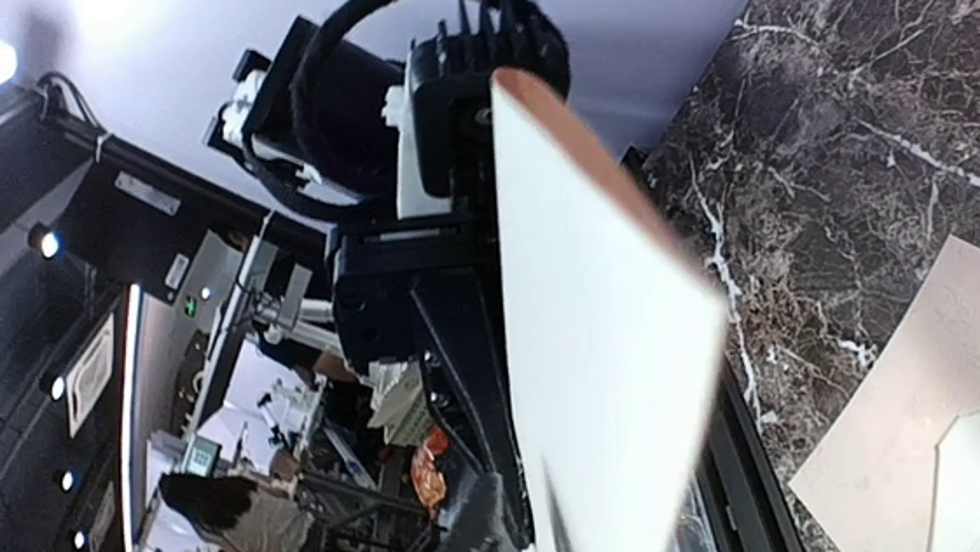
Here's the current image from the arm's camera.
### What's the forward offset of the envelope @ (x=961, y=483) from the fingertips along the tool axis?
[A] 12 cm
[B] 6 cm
[B] 6 cm

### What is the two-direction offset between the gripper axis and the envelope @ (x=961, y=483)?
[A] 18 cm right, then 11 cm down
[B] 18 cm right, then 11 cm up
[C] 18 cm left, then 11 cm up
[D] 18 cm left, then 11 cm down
[A] 18 cm right, then 11 cm down

